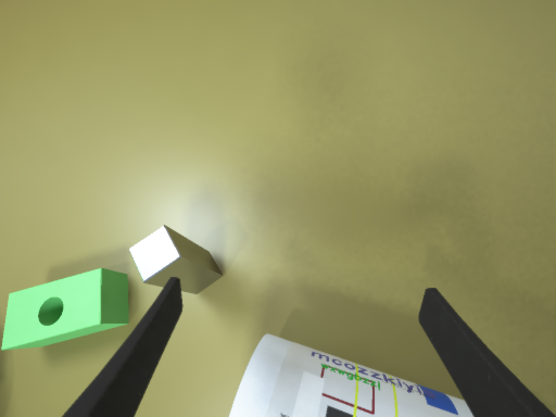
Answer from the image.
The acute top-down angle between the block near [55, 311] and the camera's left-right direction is 13°.
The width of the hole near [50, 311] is 1.9 cm.
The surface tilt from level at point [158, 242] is 0°.
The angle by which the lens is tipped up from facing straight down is 23°.
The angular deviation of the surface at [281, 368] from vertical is 45°.
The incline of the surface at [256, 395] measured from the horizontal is 19°.
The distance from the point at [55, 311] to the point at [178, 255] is 13.3 cm.
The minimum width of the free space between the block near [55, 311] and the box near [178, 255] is 4.7 cm.
